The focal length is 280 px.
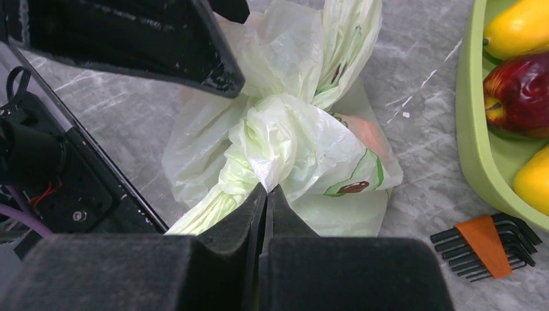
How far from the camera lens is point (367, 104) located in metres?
0.280

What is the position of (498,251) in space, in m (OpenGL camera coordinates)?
(0.187, -0.083, -0.238)

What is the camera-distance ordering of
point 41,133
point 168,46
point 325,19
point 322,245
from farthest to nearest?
point 41,133, point 325,19, point 168,46, point 322,245

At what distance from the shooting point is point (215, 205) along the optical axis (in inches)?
6.01

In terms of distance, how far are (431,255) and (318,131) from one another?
123mm

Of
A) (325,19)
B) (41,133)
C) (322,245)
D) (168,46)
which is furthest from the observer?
(41,133)

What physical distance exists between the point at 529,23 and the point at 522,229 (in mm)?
183

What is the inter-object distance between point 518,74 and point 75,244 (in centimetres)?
29.7

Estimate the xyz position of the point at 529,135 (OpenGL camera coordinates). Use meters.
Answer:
(0.207, 0.015, -0.230)

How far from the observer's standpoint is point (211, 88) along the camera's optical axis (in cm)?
13.1

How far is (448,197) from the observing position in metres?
0.265

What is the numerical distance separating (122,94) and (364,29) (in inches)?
11.26

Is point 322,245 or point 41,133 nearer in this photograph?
point 322,245

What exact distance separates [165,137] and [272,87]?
0.621ft

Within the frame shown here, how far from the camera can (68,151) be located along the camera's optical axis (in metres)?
0.316

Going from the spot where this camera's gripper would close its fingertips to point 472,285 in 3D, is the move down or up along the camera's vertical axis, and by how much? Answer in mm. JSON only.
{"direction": "down", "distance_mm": 97}

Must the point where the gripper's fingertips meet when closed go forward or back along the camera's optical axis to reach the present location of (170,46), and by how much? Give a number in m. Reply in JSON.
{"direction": "back", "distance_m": 0.035}

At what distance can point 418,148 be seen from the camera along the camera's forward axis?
280 millimetres

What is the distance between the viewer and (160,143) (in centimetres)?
31.6

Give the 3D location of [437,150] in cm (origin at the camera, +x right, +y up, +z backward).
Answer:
(15.7, 0.4, -27.7)

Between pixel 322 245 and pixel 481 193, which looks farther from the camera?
pixel 481 193

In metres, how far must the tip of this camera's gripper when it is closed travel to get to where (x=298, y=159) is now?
0.022

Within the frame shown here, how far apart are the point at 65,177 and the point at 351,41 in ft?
1.071

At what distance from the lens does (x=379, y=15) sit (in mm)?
208

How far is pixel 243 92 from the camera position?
0.181 meters

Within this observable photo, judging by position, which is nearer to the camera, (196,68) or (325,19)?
(196,68)

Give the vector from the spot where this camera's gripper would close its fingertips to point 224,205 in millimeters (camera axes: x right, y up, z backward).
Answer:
(-24, -9, -3)
